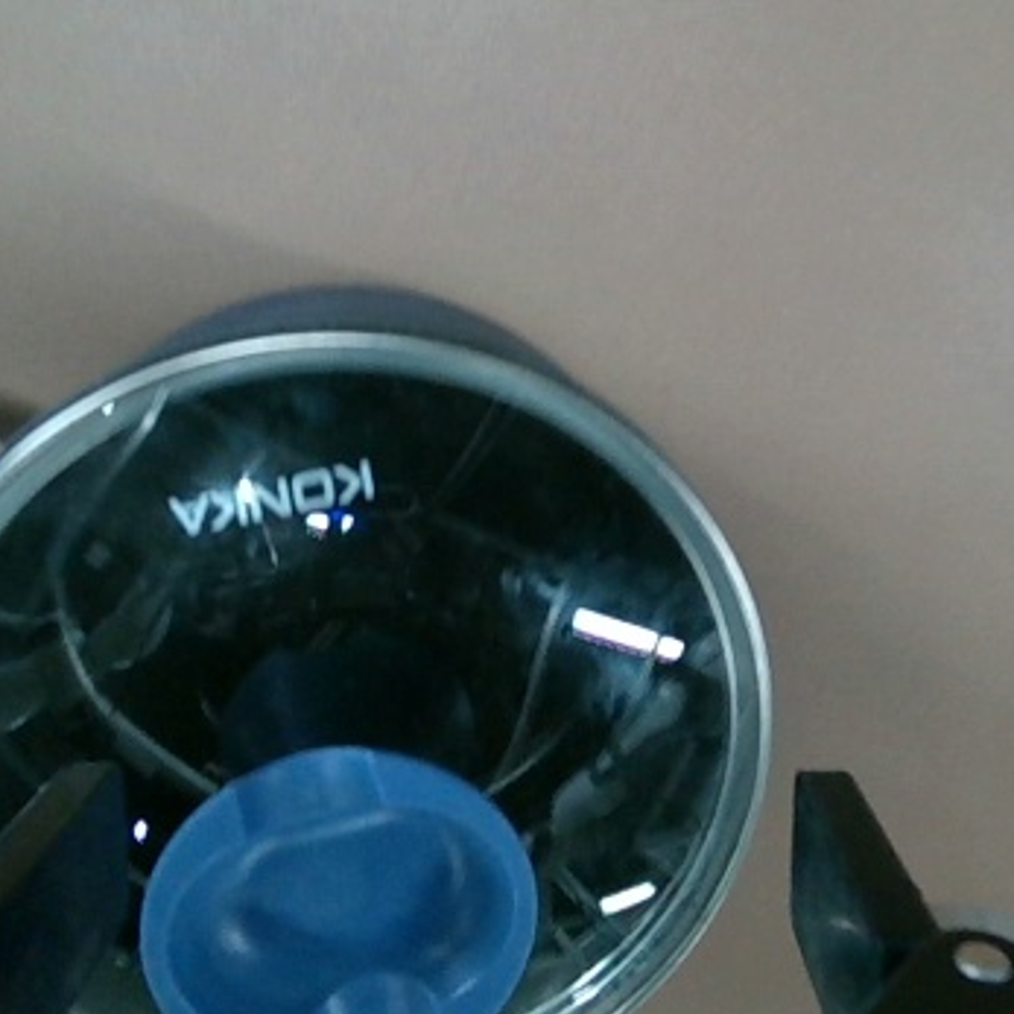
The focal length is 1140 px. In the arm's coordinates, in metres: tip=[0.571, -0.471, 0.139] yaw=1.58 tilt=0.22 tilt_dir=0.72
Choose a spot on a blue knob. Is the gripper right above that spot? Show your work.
Blue knob: pixel (343, 901)
Where the gripper would land: (432, 572)
Gap right in the picture ≈ -0.019 m
Gap up in the picture ≈ -0.027 m
Picture right, in the arm's axes = (cos(yaw), sin(yaw)) = (cos(1.58), sin(1.58)) = (-0.009, 1.000)
Picture up, in the arm's axes = (-sin(yaw), cos(yaw)) = (-1.000, -0.009)
Move = gap right × picture right + gap up × picture up = -0.019 × (-0.009, 1.000) + (-0.027) × (-1.000, -0.009) = (0.027, -0.019) m
New position = tip + move = (0.571, -0.471) + (0.027, -0.019) = (0.598, -0.490) m
Distance to move = √(0.027² + (-0.019)²) = 0.033 m
Lined up (within 0.02 m)? 0.033 ≥ 0.02, so no
